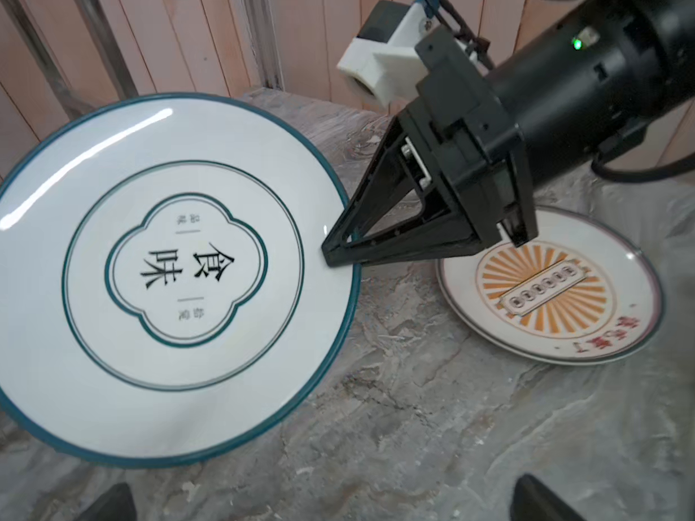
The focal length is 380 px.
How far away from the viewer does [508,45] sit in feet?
1.771

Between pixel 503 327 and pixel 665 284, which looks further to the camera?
pixel 665 284

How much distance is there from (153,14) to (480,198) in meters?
0.638

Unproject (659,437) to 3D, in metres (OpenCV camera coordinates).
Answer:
(0.212, 0.114, 0.268)

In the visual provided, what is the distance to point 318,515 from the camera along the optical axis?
24.4 cm

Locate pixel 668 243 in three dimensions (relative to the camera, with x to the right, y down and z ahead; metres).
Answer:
(0.309, -0.014, 0.390)

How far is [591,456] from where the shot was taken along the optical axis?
0.261 meters

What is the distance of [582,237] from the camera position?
0.388 meters

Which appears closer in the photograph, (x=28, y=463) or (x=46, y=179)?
(x=46, y=179)

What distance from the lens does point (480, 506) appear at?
0.244 m

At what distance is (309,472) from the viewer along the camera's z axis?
0.262m

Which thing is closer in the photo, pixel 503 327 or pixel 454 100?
pixel 454 100

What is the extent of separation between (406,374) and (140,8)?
2.032 feet

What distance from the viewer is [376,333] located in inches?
13.27

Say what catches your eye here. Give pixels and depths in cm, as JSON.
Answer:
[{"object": "orange-sunburst plate", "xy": [549, 285], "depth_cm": 35.6}]

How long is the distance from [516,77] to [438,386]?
0.212 meters

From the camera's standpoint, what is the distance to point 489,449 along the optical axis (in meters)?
0.267

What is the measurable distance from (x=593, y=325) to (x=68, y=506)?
0.426 metres
